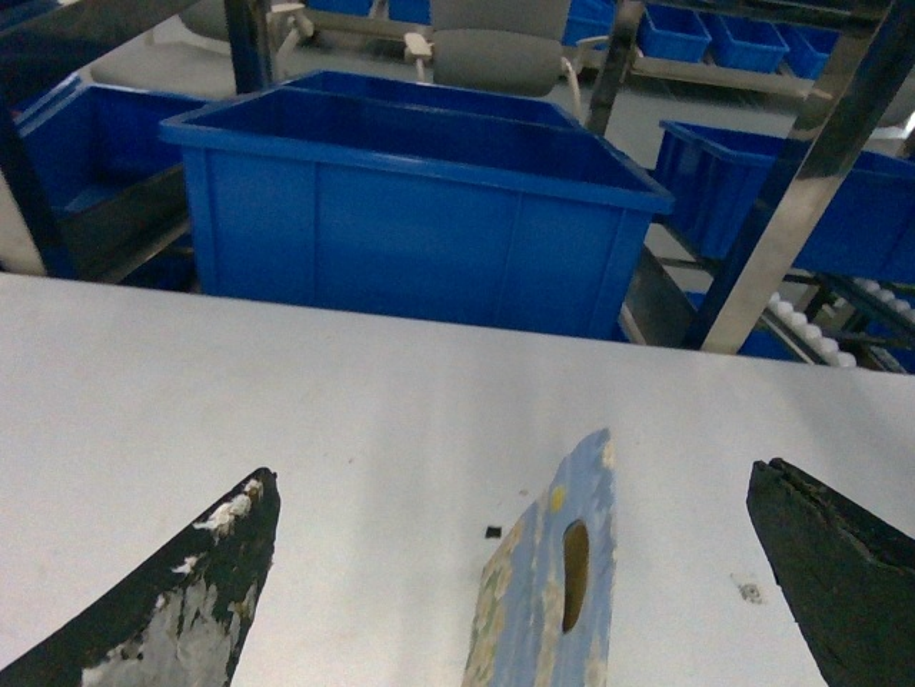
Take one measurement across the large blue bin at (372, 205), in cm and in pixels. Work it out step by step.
Actual size ≈ 43.8 cm
Edges: (188, 183), (642, 238)
Size in pixels = √((642 − 188)² + (238 − 183)²) = 457 px
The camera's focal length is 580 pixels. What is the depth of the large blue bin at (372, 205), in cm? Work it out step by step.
Depth = focal length × actual size / size in pixels = 580 × 43.8 / 457 = 55.6 cm
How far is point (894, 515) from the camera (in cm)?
43.5
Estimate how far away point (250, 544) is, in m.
0.09
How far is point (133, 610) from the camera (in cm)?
6.7
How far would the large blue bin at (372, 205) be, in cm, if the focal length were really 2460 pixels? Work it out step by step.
Depth = focal length × actual size / size in pixels = 2460 × 43.8 / 457 = 235.8 cm
